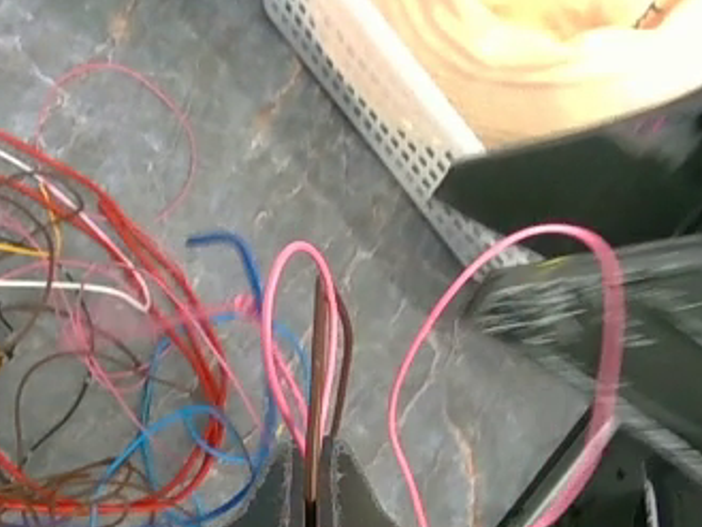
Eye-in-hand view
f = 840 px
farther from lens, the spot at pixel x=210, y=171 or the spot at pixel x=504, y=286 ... The spot at pixel x=210, y=171
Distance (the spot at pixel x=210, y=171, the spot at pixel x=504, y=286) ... 34.8 cm
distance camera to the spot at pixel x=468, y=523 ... 46.9 cm
